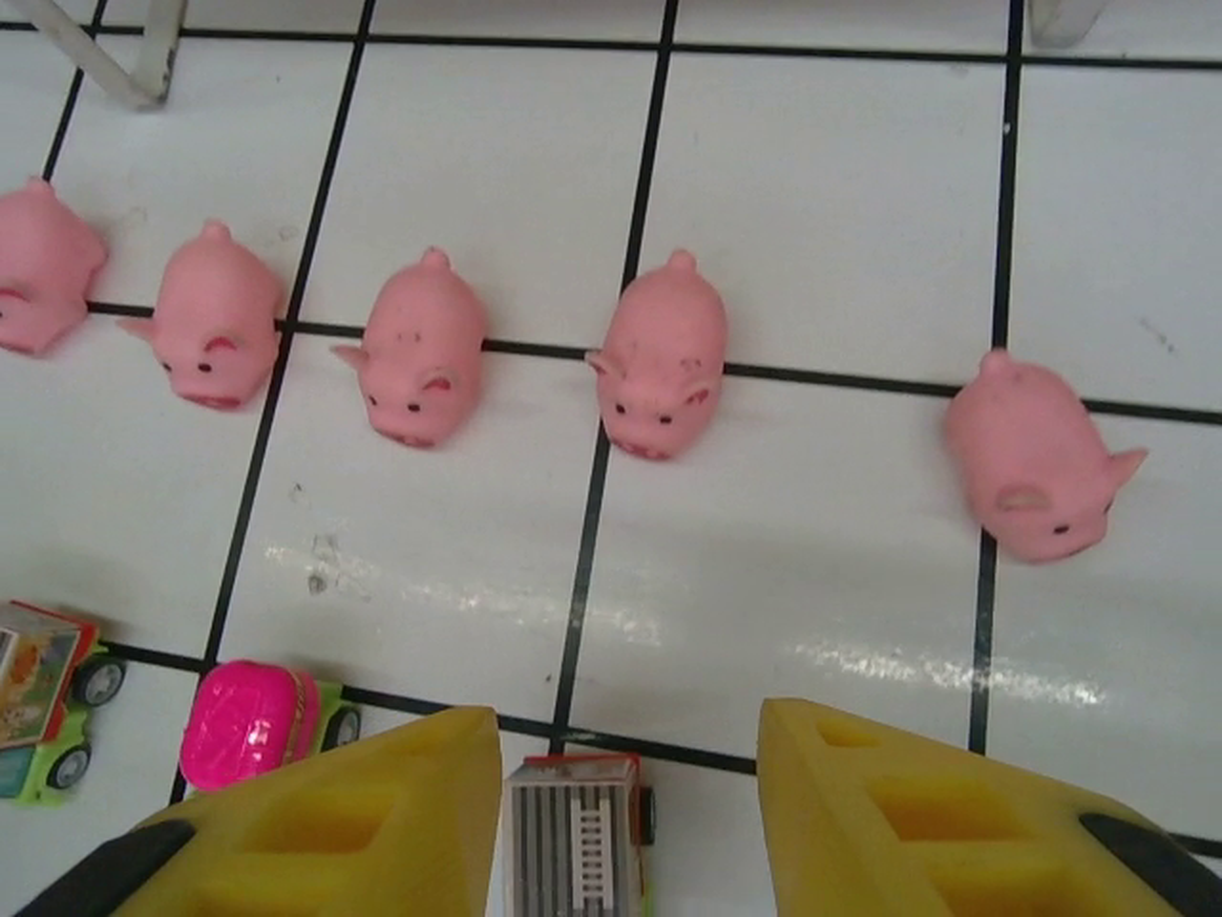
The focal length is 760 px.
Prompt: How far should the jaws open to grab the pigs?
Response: 32 mm

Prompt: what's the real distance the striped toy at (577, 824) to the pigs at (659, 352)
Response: 105 mm

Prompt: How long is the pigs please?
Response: 46 mm

